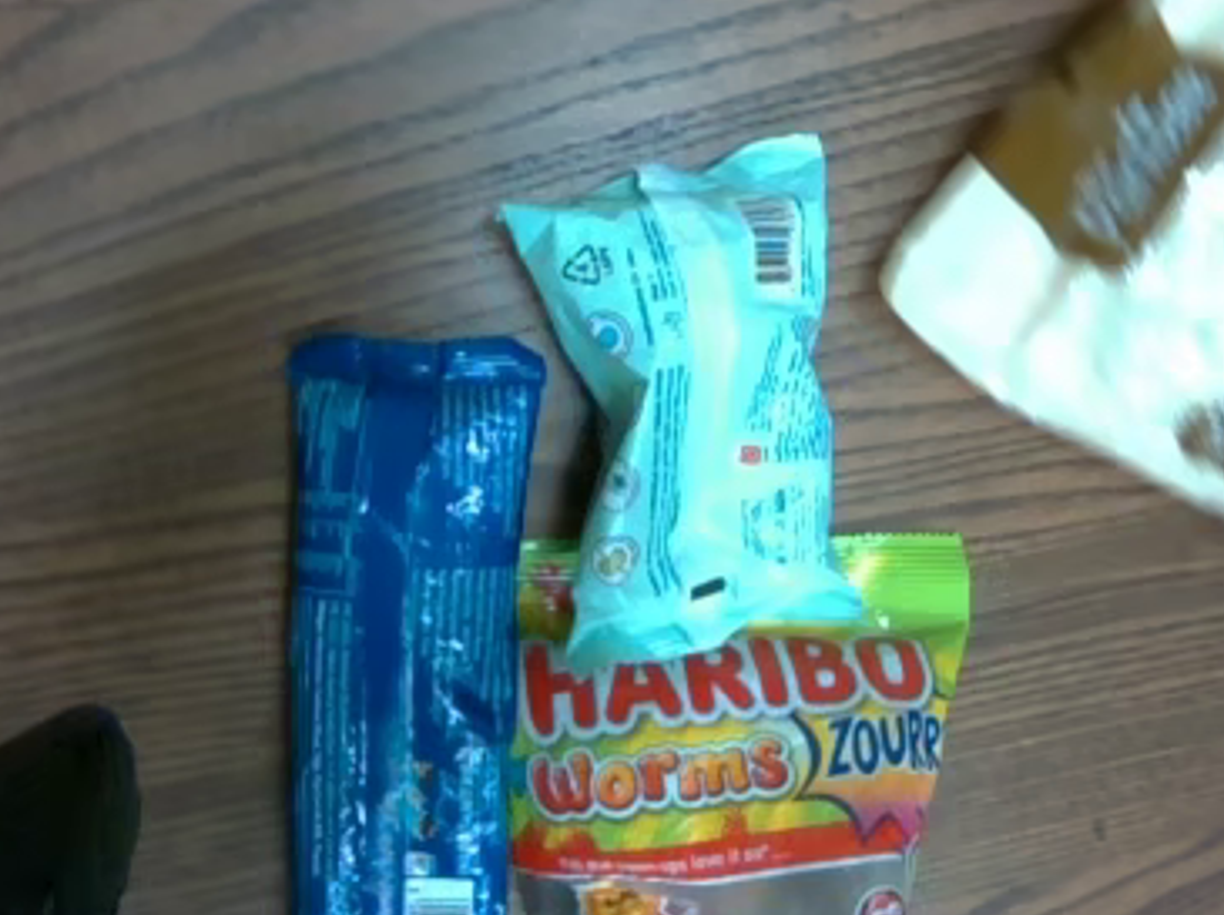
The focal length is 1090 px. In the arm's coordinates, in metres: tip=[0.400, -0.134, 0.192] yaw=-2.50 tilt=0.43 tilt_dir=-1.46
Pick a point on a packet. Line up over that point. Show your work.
Packet: at (729, 769)
Where the gripper would land: (520, 464)
Gap right in the picture ≈ 0.049 m
Gap up in the picture ≈ -0.073 m
Picture right, in the arm's axes = (cos(yaw), sin(yaw)) = (cos(-2.50), sin(-2.50)) = (-0.801, -0.598)
Picture up, in the arm's axes = (-sin(yaw), cos(yaw)) = (0.598, -0.801)
Move = gap right × picture right + gap up × picture up = 0.049 × (-0.801, -0.598) + (-0.073) × (0.598, -0.801) = (-0.083, 0.029) m
Target = tip + move = (0.400, -0.134) + (-0.083, 0.029) = (0.317, -0.105) m
Distance to move = √((-0.083)² + 0.029²) = 0.088 m
Lined up to begin with (within 0.02 m)? 0.088 ≥ 0.02, so no
